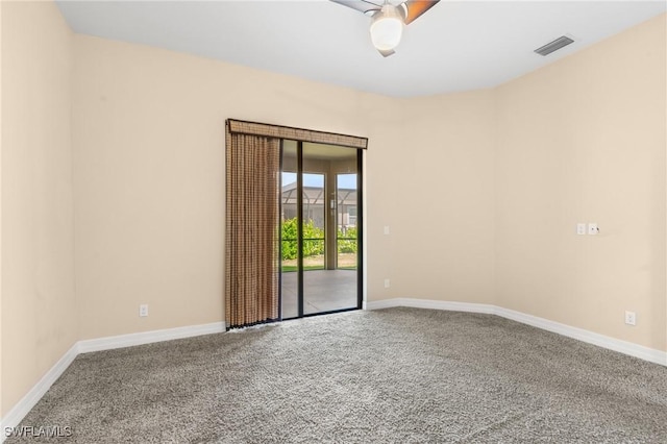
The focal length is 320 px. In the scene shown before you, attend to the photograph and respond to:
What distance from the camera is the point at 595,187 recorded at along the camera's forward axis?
10.8 feet

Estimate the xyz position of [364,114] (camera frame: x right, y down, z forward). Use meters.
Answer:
(0.44, -1.53, 4.50)

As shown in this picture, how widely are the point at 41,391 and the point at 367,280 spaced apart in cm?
345

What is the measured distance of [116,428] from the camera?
1910 millimetres

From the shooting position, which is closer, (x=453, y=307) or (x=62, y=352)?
(x=62, y=352)

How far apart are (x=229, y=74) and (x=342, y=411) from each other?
359 centimetres

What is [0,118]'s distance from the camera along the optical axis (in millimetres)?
1852

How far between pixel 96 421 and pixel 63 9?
3.25 m

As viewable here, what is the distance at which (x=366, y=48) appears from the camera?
11.0 ft

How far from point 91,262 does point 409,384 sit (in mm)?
3124

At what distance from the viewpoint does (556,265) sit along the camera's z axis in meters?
3.67

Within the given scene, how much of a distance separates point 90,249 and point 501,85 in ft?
17.1

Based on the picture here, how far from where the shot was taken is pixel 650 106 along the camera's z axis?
2.91 m

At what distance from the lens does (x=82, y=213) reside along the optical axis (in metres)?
3.05

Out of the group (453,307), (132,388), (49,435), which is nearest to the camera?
(49,435)

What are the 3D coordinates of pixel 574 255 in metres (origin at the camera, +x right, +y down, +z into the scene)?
(2.66, 0.37, 3.49)

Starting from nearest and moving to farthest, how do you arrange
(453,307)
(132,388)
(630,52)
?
(132,388)
(630,52)
(453,307)

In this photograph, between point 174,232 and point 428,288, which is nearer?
point 174,232

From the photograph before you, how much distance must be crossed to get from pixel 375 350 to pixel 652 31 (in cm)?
389

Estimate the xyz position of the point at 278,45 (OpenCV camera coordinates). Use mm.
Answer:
(-569, -1837, 3295)

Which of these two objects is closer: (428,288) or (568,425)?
(568,425)

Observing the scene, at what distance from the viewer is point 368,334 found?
3559mm

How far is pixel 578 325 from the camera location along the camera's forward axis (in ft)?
11.3
